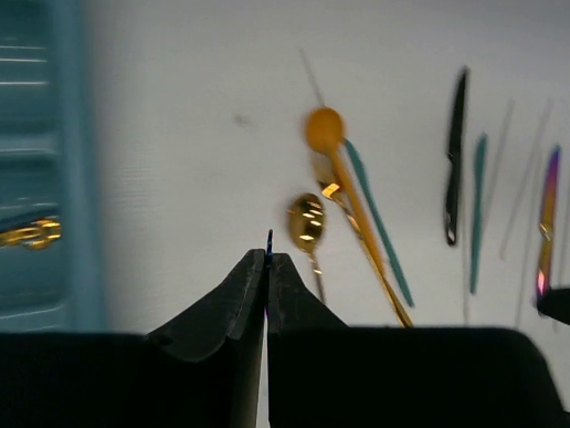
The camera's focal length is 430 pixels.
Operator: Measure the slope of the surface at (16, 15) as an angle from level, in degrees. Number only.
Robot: 62
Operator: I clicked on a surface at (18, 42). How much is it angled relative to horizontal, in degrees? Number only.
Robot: 39
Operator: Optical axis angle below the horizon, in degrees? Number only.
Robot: 69
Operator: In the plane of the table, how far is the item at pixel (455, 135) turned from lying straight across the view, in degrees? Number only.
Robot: 80
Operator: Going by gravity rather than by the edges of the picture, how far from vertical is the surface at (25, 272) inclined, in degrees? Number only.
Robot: 88
